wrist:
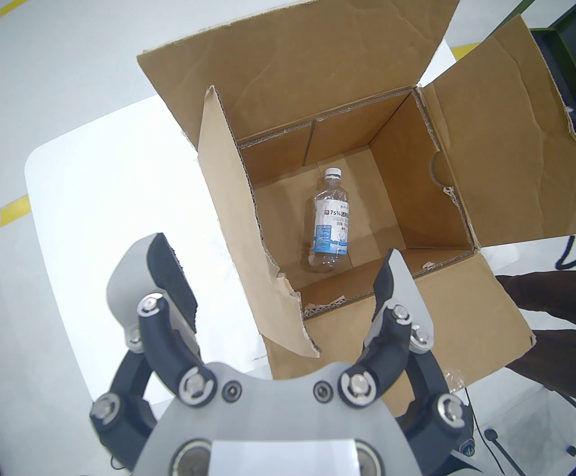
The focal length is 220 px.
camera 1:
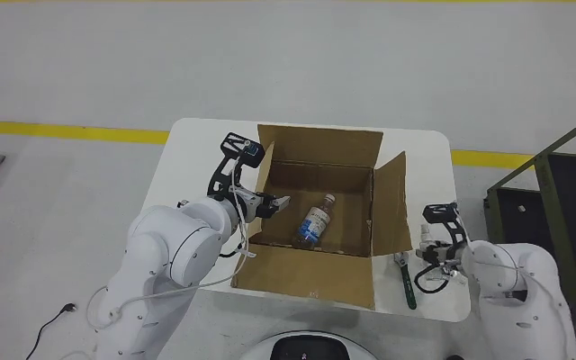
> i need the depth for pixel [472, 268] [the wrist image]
25.7 cm
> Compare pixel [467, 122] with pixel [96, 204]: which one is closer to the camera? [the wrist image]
pixel [467, 122]
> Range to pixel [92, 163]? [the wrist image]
41.9 cm
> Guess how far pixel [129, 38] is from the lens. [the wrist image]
105.7 cm
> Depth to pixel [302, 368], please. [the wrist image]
23.1 cm
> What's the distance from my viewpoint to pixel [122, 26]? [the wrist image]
105.9 cm
